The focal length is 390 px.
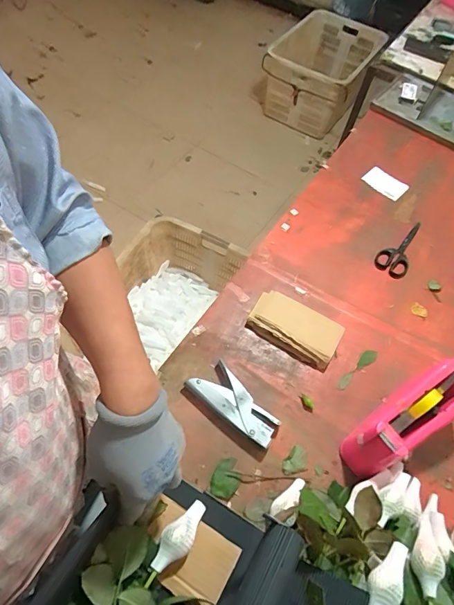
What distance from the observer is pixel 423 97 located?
1.088m

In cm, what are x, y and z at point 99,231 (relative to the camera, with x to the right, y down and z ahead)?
(-12.8, -7.1, 39.4)

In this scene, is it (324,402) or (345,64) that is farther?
(345,64)

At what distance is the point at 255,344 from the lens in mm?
677

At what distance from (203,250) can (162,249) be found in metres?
0.201

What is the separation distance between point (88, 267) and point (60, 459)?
0.567 ft

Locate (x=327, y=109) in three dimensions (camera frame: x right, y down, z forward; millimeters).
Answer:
(501, -958, 1960)

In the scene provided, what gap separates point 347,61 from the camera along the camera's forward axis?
2.189 m

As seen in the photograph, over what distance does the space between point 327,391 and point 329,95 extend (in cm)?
168.5

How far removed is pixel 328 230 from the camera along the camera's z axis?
0.834m

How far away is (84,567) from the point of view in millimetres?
406

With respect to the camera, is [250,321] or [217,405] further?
[250,321]

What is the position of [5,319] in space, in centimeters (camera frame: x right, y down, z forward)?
(-13.4, 1.0, 23.9)

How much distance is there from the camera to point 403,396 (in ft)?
1.867

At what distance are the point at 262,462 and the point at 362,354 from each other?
10.06 inches

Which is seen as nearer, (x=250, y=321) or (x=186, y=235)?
(x=250, y=321)

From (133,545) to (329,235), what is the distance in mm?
656

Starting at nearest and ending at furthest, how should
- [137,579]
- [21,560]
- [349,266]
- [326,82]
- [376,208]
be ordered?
[21,560]
[137,579]
[349,266]
[376,208]
[326,82]

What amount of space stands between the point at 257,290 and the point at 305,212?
0.264 metres

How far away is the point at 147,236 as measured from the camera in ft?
4.523

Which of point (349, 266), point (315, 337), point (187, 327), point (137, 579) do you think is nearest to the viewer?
point (137, 579)

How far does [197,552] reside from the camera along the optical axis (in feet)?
1.489

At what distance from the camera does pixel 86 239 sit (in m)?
0.382
